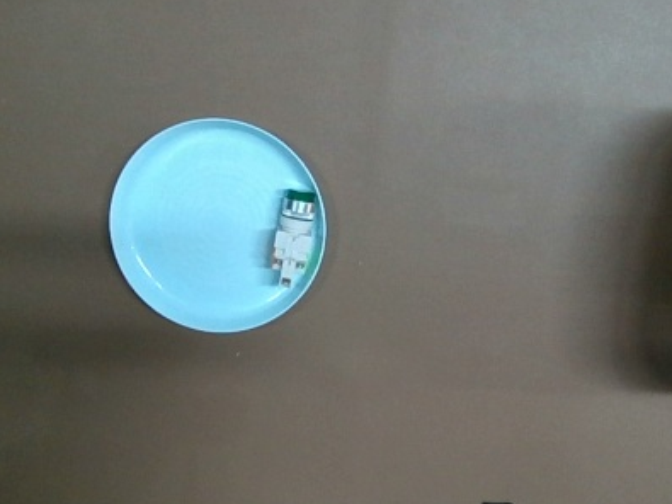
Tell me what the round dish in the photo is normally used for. It is a plate, normally used for holding or serving food.
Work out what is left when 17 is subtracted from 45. Subtracting 17 from 45 leaves 28.
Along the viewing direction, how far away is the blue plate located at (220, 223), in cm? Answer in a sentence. The blue plate located at (220, 223) sits 58 centimetres from the camera.
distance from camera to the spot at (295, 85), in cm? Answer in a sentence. The depth at the spot at (295, 85) is 56 centimetres.
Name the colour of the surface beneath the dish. Greyish brown
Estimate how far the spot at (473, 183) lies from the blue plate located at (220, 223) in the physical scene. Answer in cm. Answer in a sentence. Between the blue plate located at (220, 223) and the spot at (473, 183), the distance is 22 centimetres.
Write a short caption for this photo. A small electrical-looking part rests near the edge of a round plate on a plain brown surface.
